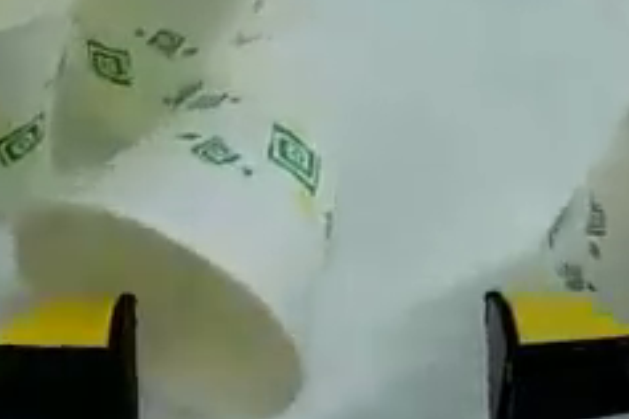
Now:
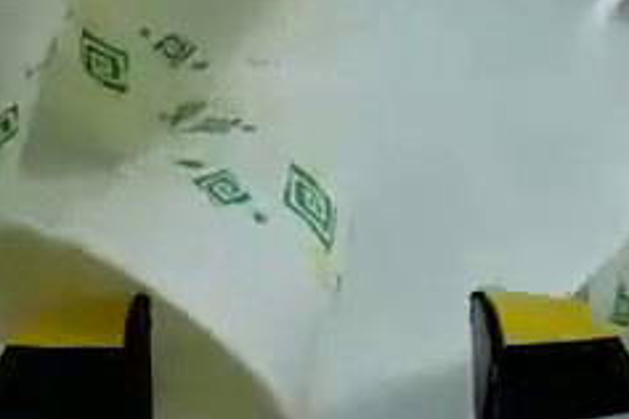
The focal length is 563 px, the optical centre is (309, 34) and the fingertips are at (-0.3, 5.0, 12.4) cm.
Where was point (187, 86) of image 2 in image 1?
[182, 71]
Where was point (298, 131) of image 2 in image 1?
[284, 95]
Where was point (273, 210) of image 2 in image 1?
[259, 165]
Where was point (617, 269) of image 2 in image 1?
[587, 191]
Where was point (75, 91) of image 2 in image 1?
[88, 91]
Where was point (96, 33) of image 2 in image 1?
[99, 39]
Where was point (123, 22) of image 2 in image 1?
[119, 27]
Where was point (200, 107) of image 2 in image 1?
[196, 87]
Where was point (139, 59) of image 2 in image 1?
[138, 55]
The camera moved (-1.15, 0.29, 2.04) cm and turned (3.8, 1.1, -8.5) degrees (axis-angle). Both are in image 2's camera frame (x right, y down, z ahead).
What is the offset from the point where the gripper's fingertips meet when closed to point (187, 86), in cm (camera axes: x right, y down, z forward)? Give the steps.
Same point in image 1: (182, 71)
Lens distortion: small
Without the rotation = (182, 71) rotated by (-3.8, -1.1, 8.5) degrees = (163, 89)
Parallax in x = 163 - 187 = -24 px
Pixels from centre = 163 - 309 = -146 px
Depth = (focal length * move right - pixels from centre * move ahead) / parallax = (563 * (-1.15) - (-146) * 2.04) / (-24) = (-647.45 - (-297.84)) / (-24) = -349.61 / (-24) = 14.6 cm
Right of the camera = (x - centre x) * depth / focal length = (187 - 309) * 14.6 / 563 = -3.2 cm
Down from the camera = (y - centre y) * depth / focal length = (86 - 34) * 14.6 / 563 = 1.3 cm
From the fingertips = (right, down, depth) - fingertips = (-3.2, 1.3, 14.6) - (-0.3, 5.0, 12.4) = (-2.9, -3.7, 2.2) cm
Between the fingers? no
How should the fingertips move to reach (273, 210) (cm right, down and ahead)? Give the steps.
Same point in image 1: (259, 165)
Lens distortion: small
Without the rotation = (259, 165) rotated by (-3.8, -1.1, 8.5) degrees = (225, 195)
Parallax in x = 225 - 273 = -48 px
Pixels from centre = 225 - 309 = -84 px
Depth = (focal length * move right - pixels from centre * move ahead) / parallax = (563 * (-1.15) - (-84) * 2.04) / (-48) = (-647.45 - (-171.36)) / (-48) = -476.09 / (-48) = 9.9 cm
Right of the camera = (x - centre x) * depth / focal length = (273 - 309) * 9.9 / 563 = -0.6 cm
Down from the camera = (y - centre y) * depth / focal length = (210 - 34) * 9.9 / 563 = 3.1 cm
From the fingertips = (right, down, depth) - fingertips = (-0.6, 3.1, 9.9) - (-0.3, 5.0, 12.4) = (-0.3, -1.9, -2.5) cm
Between the fingers? no
